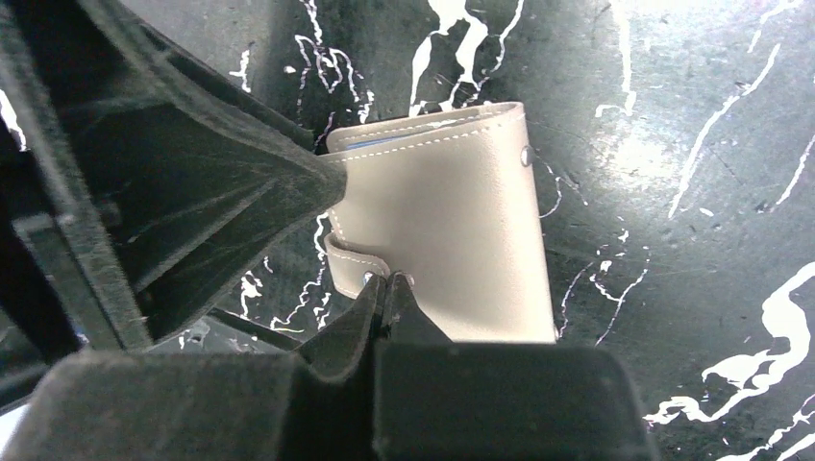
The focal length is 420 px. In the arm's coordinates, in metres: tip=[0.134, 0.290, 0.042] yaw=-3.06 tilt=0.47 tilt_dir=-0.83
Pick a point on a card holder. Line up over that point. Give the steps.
Card holder: pixel (433, 216)
Going straight down, the gripper lands at: (394, 270)
Offset right in the picture ≈ 0.014 m
Offset up in the picture ≈ 0.025 m
Picture right, in the arm's axes = (cos(yaw), sin(yaw)) = (cos(-3.06), sin(-3.06)) = (-0.997, -0.082)
Picture up, in the arm's axes = (-sin(yaw), cos(yaw)) = (0.082, -0.997)
Move = offset right × picture right + offset up × picture up = 0.014 × (-0.997, -0.082) + 0.025 × (0.082, -0.997) = (-0.012, -0.026) m
Target = tip + move = (0.134, 0.290) + (-0.012, -0.026) = (0.122, 0.264) m
Distance to move = √((-0.012)² + (-0.026)²) = 0.029 m
Lined up to begin with (within 0.02 m)? 0.029 ≥ 0.02, so no
